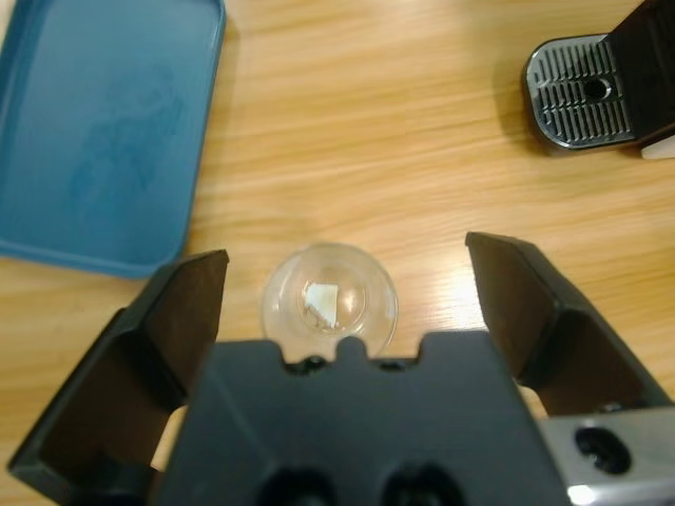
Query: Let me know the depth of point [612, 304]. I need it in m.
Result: 0.250 meters
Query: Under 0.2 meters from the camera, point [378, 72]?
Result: nope
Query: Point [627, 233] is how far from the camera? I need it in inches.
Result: 9.9 inches
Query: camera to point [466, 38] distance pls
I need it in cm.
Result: 24.8 centimeters
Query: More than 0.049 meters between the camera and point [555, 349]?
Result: yep
